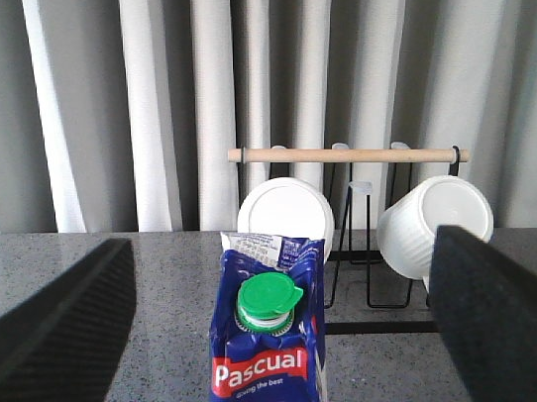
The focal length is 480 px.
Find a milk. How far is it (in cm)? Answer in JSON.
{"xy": [269, 344], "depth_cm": 24.7}
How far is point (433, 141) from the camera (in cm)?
65.9
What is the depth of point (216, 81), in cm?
59.5
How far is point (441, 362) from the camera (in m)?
0.472
